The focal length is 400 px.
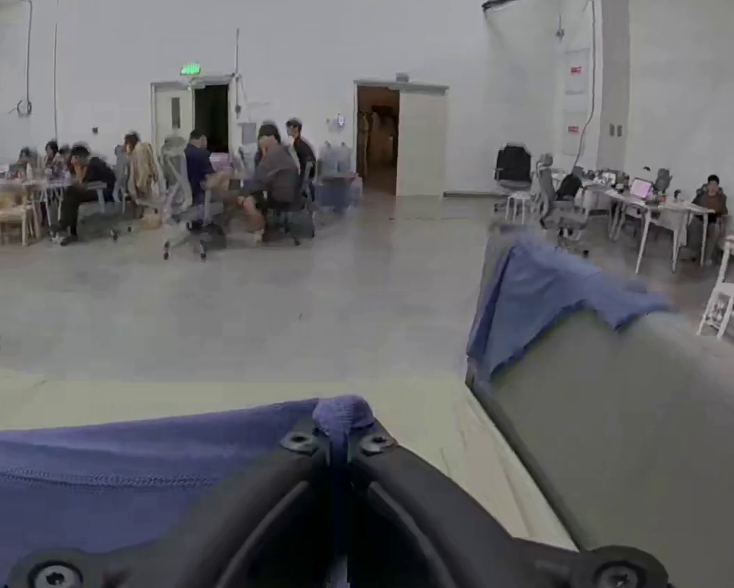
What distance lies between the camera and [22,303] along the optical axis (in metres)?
2.382

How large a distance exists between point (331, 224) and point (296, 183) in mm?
1195

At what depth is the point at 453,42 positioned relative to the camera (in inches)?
239.63

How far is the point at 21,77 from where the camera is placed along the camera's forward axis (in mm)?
4570

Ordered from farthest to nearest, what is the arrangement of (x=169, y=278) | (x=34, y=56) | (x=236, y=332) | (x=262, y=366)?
(x=34, y=56), (x=169, y=278), (x=236, y=332), (x=262, y=366)

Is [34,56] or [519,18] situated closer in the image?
[34,56]

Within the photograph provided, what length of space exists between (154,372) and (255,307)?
0.978 m

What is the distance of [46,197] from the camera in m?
3.771

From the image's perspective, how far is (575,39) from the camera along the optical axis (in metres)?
5.863

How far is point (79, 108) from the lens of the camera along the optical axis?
5.181 meters

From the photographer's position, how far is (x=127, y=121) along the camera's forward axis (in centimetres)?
551.4

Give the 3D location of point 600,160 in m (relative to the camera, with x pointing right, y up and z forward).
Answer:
(4.318, 2.294, 6.197)

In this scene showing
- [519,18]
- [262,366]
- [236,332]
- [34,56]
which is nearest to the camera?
[262,366]

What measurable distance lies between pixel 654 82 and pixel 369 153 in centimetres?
544.4

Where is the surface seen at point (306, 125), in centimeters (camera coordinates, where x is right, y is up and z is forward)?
(-100.3, 284.5, 624.4)

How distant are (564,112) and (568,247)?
4.106 metres

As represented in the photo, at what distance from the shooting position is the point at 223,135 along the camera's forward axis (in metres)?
6.027

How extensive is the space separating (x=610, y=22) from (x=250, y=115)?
22.082ft

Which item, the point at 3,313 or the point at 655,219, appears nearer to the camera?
the point at 3,313

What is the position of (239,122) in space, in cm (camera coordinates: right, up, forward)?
(-210.2, 282.5, 592.5)

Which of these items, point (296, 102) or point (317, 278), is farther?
point (296, 102)

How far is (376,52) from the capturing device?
5934 mm

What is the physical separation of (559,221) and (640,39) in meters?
4.530
